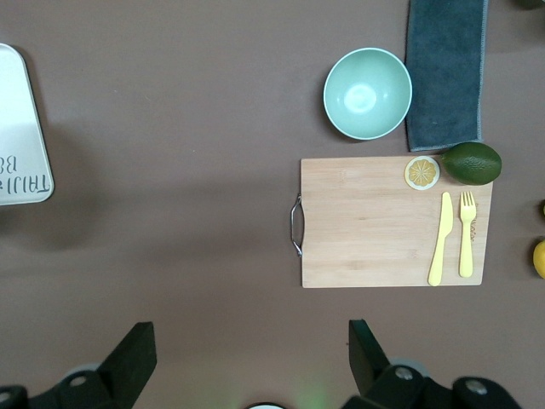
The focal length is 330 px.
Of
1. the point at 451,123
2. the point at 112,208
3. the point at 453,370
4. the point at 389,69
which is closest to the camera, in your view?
the point at 389,69

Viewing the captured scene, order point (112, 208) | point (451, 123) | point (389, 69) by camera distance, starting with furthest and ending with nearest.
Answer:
point (112, 208), point (451, 123), point (389, 69)

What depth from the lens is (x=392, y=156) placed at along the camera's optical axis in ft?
1.848

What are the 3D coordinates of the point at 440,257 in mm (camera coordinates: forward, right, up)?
(587, 298, -93)

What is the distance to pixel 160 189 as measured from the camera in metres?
0.585

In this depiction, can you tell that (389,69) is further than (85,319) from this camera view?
No

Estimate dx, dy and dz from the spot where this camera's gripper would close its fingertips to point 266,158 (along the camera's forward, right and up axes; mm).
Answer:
(406, -2, 142)

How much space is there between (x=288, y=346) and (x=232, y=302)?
141mm

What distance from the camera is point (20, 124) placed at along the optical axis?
22.28 inches

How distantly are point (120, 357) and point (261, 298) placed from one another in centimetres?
52.0

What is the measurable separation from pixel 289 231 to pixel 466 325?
0.386 m

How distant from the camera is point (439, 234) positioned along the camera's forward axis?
1.900ft

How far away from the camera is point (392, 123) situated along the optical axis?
1.685ft

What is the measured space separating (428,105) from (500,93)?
118mm

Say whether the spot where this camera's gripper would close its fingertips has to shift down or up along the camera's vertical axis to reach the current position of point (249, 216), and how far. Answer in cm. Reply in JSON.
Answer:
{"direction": "up", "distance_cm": 4.0}

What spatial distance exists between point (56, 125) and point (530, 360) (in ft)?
3.215

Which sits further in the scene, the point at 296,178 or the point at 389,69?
the point at 296,178

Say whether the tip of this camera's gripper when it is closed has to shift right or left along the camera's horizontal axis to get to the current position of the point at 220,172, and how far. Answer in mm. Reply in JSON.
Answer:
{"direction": "left", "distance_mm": 82}

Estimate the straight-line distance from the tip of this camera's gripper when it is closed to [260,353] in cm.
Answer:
53.6

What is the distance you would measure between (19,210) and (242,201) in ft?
1.357

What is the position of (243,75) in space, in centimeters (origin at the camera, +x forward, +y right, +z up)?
(54.2, -5.0, 21.5)

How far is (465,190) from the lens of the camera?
1.846 feet

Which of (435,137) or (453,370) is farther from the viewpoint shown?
(453,370)

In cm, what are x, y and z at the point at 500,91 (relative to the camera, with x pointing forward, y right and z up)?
(53.6, 37.1, 18.8)

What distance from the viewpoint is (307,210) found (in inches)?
22.79

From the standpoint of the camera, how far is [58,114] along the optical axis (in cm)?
56.3

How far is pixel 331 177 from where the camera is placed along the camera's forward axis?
1.857 feet
